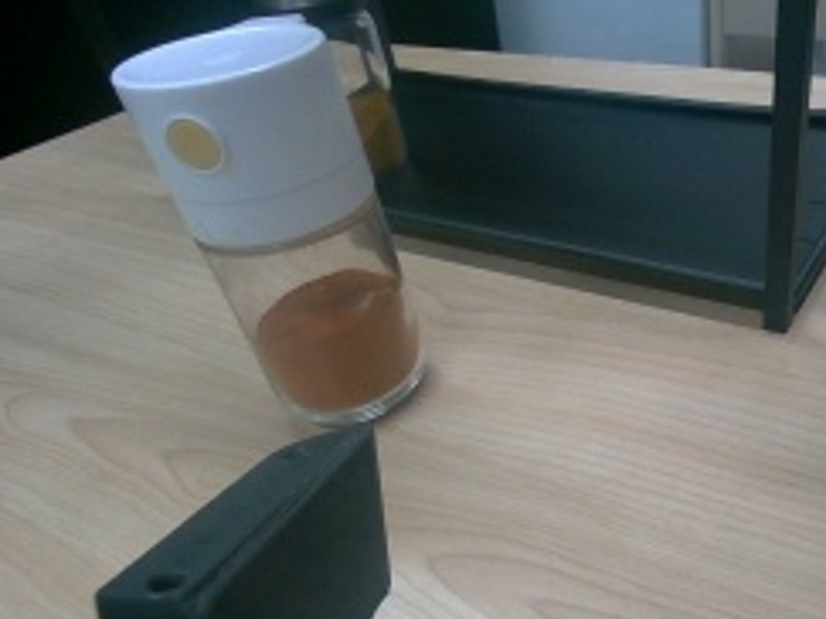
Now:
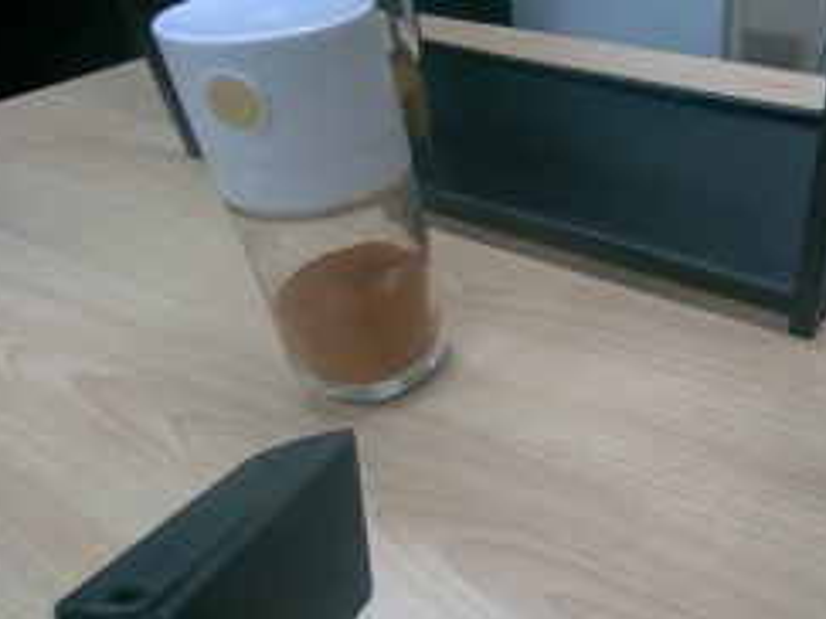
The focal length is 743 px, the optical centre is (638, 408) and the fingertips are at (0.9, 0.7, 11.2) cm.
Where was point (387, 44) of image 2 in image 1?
[360, 78]
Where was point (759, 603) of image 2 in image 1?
[739, 595]
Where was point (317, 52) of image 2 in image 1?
[270, 90]
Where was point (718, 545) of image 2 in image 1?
[699, 541]
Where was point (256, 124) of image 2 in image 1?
[216, 163]
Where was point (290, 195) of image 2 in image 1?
[257, 229]
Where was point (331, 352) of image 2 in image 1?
[312, 379]
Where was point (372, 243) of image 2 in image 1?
[345, 270]
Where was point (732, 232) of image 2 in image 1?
[704, 234]
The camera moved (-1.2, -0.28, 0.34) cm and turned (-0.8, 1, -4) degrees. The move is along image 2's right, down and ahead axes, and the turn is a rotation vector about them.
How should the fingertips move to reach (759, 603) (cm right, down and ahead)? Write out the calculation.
Match in image 1: (739, 595)
Lens distortion: small
Corrected for the turn = (739, 595) rotated by (0.8, -1, 4) degrees = (713, 590)
Shift in x = 713 - 759 = -46 px
Pixels from centre = 713 - 638 = 75 px
Depth = (focal length * move right - pixels from centre * move ahead) / shift = (743 * (-1.2) - 75 * 0.34) / (-46) = (-891.6 - 25.5) / (-46) = -917.1 / (-46) = 19.9 cm
Right of the camera = (x - centre x) * depth / focal length = (759 - 638) * 19.9 / 743 = 3.2 cm
Down from the camera = (y - centre y) * depth / focal length = (603 - 408) * 19.9 / 743 = 5.2 cm
Offset = (right, down, depth) - fingertips = (3.2, 5.2, 19.9) - (0.9, 0.7, 11.2) = (2.3, 4.5, 8.7) cm
Between the fingers? no
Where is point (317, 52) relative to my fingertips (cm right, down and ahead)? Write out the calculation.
Match in image 1: (270, 90)
Lens distortion: small
Corrected for the turn = (270, 90) rotated by (0.8, -1, 4) degrees = (275, 49)
Shift in x = 275 - 317 = -42 px
Pixels from centre = 275 - 638 = -363 px
Depth = (focal length * move right - pixels from centre * move ahead) / shift = (743 * (-1.2) - (-363) * 0.34) / (-42) = (-891.6 - (-123.42)) / (-42) = -768.18 / (-42) = 18.3 cm
Right of the camera ≈ -8.0 cm
Down from the camera ≈ -8.9 cm
Offset = (right, down, depth) - fingertips = (-8.0, -8.9, 18.3) - (0.9, 0.7, 11.2) = (-8.9, -9.6, 7.1) cm
Between the fingers? no
